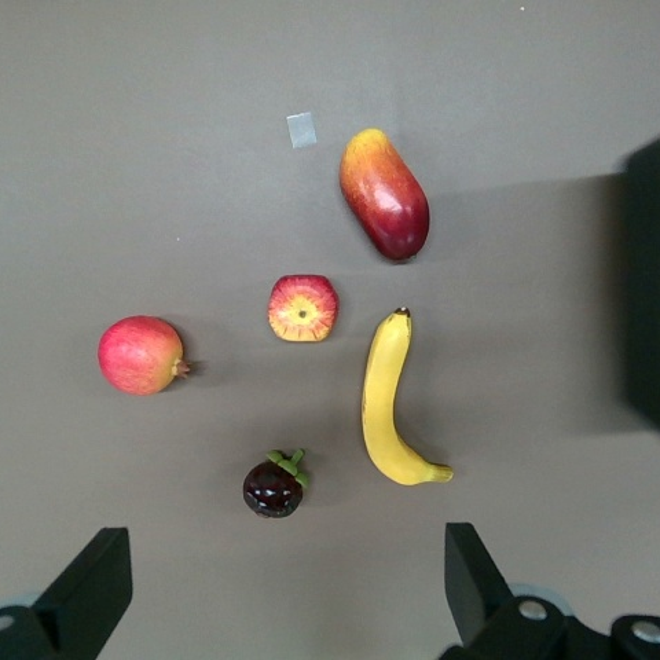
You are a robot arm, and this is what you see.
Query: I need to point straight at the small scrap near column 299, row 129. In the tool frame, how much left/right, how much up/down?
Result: 1.5 centimetres to the left and 22.9 centimetres up
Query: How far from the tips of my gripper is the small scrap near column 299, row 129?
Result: 43.5 centimetres
